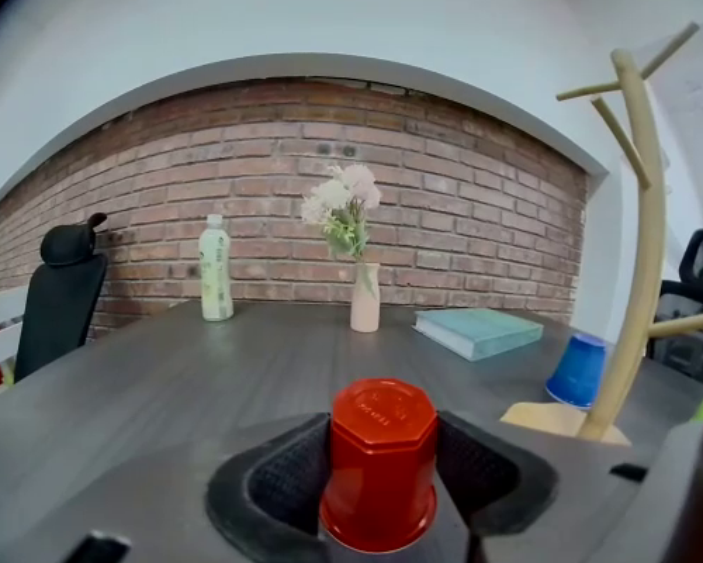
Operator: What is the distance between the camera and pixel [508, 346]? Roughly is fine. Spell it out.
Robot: thirty-one centimetres
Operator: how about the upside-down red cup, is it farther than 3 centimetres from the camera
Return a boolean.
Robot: true
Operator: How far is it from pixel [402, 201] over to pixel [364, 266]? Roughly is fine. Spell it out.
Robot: thirty-two centimetres
